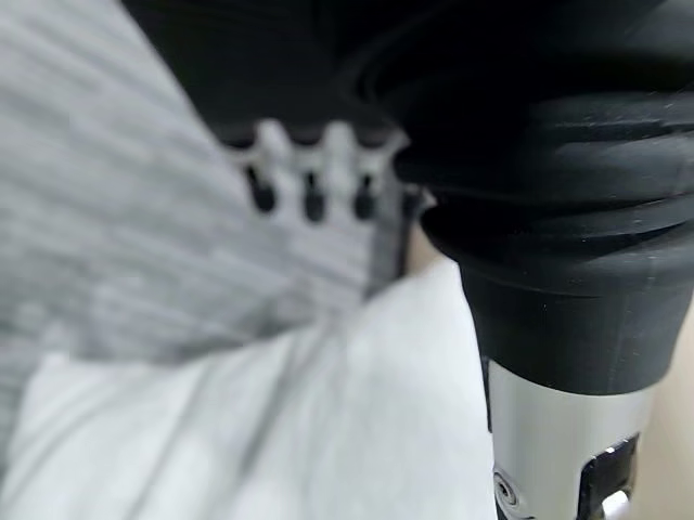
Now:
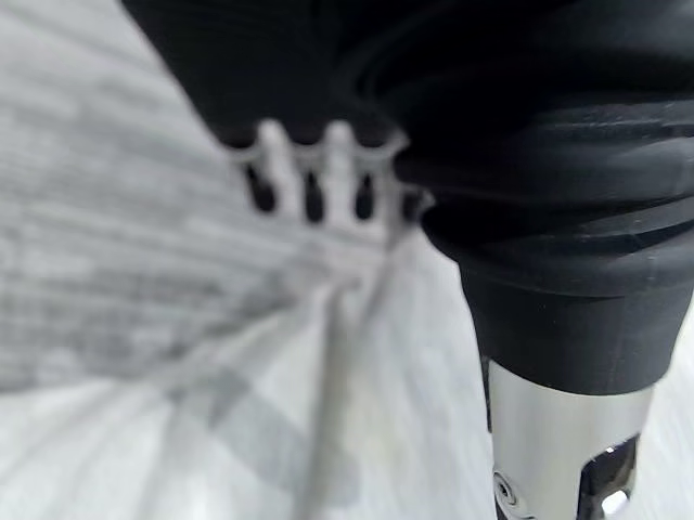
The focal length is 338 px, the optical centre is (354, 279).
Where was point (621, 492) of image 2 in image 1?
on the gripper
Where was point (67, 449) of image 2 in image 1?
[124, 410]
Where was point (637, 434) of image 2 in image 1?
on the gripper
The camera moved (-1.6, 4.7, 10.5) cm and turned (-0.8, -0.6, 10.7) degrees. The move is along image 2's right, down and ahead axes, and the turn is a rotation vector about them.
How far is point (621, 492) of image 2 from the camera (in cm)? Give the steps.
Match in image 1: it moves with the camera, so can't triangulate
Depth by eye ≈ 11.4 cm
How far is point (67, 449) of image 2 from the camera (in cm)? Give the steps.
Match in image 1: (124, 410)
Lens distortion: small
Corrected for the turn = (124, 410) rotated by (0.8, 0.6, -10.7) degrees = (158, 443)
Disparity in x = 158 − 67 = 91 px
Pixels from centre = 158 − 354 = -196 px
Depth = (focal length × move right − pixels from centre × move ahead) ÷ disparity = (338 × (-1.6) − (-196) × 10.5) ÷ 91 = (-540.8 − (-2058)) ÷ 91 = 1517.2 ÷ 91 = 16.7 cm
